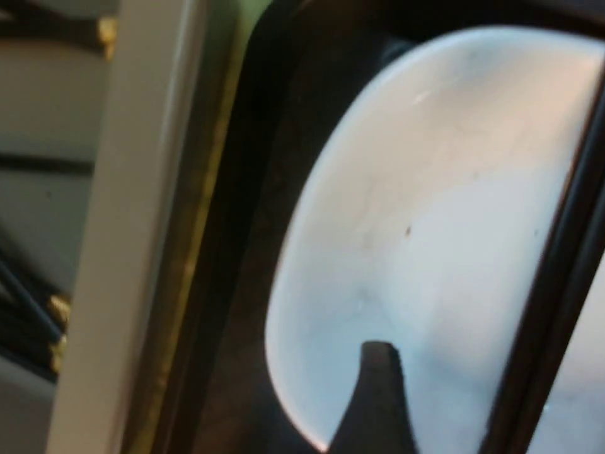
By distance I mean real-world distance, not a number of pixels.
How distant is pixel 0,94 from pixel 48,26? 0.032 m
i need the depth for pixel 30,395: 0.232 m
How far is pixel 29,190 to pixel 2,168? 0.014 m
